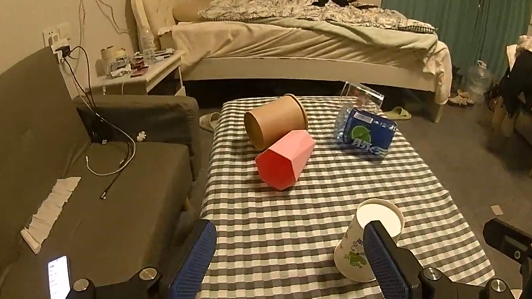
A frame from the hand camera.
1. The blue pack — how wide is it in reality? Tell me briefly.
About 2.7 inches, judging by the image.
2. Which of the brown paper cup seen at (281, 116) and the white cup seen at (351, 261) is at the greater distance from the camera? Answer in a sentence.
That would be the brown paper cup.
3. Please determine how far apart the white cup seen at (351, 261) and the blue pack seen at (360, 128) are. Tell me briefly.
Roughly 10.0 inches in a straight line.
